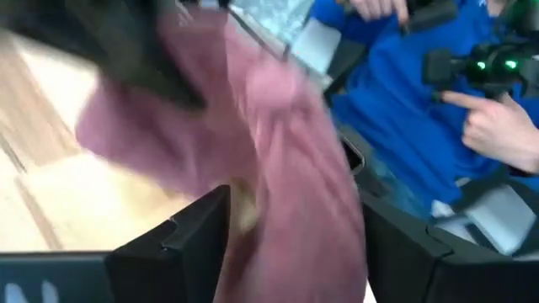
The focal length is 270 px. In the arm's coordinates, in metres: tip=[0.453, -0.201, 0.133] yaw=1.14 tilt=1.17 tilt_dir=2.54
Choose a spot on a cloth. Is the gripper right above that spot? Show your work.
Cloth: at (261, 140)
Going straight down, the gripper lands at: (296, 201)
Error right in the picture ~ -0.022 m
Error up in the picture ~ 0.007 m
Picture right, in the arm's axes = (cos(yaw), sin(yaw)) = (cos(1.14), sin(1.14)) = (0.418, 0.909)
Picture up, in the arm's axes = (-sin(yaw), cos(yaw)) = (-0.909, 0.418)
Move = error right * picture right + error up * picture up = -0.022 * (0.418, 0.909) + 0.007 * (-0.909, 0.418) = (-0.016, -0.017) m
Target = tip + move = (0.453, -0.201) + (-0.016, -0.017) = (0.437, -0.218) m
Distance to move = sqrt((-0.016)**2 + (-0.017)**2) = 0.023 m
Lined up (within 0.02 m)? 0.023 >= 0.02, so no
